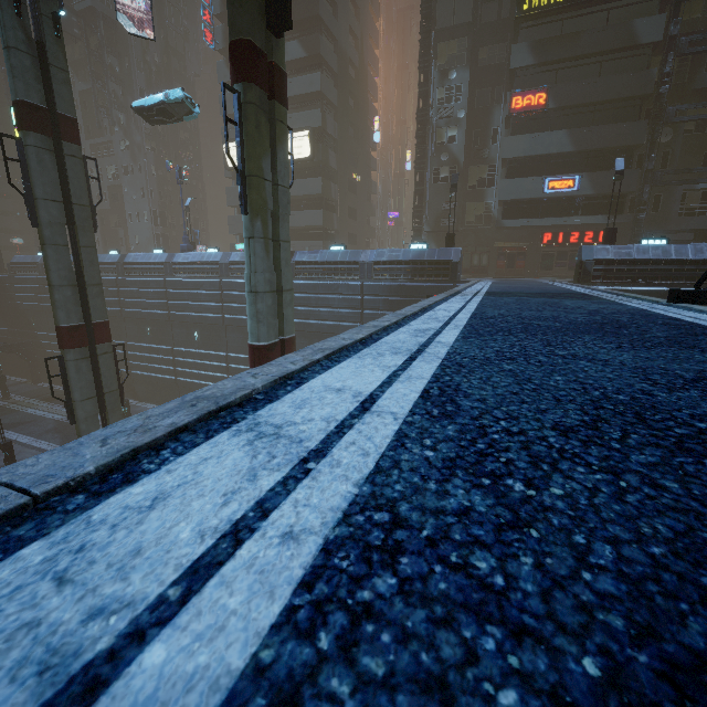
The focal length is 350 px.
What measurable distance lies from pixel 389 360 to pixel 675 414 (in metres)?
1.59

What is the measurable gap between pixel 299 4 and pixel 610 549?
45535mm

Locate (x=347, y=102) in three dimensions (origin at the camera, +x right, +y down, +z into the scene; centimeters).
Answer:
(-67, -2759, 3881)

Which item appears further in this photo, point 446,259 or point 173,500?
point 446,259

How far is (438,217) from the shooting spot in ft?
103

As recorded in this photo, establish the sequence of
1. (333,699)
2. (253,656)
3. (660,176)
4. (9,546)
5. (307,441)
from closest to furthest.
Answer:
(333,699) → (253,656) → (9,546) → (307,441) → (660,176)

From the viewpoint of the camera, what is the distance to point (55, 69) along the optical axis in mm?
14859

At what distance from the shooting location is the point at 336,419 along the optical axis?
1.59 meters

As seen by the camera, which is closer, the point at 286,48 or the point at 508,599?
the point at 508,599

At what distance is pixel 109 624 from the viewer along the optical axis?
67 cm

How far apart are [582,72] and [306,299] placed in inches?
988

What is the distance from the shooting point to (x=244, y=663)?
0.60 meters

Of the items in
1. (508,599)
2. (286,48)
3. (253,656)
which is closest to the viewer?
(253,656)

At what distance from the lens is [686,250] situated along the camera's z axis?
17.8 metres

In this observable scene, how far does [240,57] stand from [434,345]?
466 inches

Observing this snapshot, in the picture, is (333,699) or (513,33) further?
(513,33)

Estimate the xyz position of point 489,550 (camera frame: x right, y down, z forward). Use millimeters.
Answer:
(328, 474, 850)

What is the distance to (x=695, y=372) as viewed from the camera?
7.68 ft

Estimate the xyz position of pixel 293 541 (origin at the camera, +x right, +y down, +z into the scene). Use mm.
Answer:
(-149, 466, 874)

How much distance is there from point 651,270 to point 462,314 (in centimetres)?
1931

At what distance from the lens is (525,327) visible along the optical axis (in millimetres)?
4160

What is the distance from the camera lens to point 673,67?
23.4 metres

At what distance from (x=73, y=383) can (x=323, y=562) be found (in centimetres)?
2064
